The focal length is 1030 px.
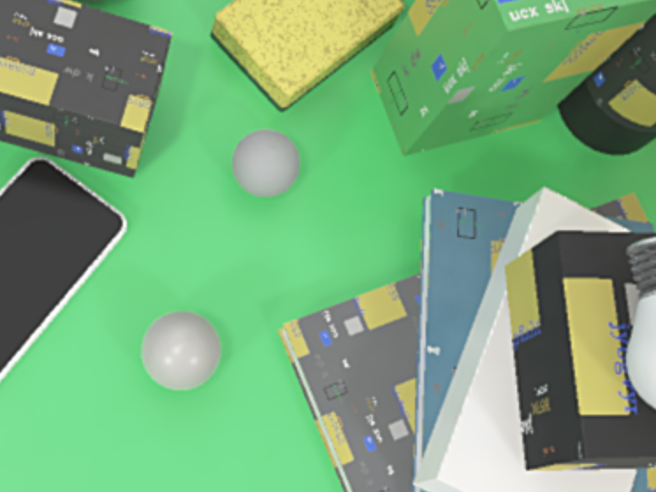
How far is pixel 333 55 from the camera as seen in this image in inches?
24.77

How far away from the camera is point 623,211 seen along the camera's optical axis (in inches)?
25.97

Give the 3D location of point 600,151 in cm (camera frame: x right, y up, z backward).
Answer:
(18.1, 6.3, -68.8)

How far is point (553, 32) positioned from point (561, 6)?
0.055 feet

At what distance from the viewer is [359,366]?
1.924 ft

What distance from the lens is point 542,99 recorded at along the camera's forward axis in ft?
2.08

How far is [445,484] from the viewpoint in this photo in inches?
20.72

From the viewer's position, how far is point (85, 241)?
577 mm

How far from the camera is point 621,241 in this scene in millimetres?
513

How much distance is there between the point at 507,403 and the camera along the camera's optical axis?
1.785 feet

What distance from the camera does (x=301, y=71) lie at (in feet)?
2.04

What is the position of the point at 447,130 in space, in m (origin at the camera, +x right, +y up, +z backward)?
(0.073, 0.070, -0.630)

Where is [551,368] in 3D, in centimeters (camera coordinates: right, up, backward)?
(10.9, -6.0, -51.0)
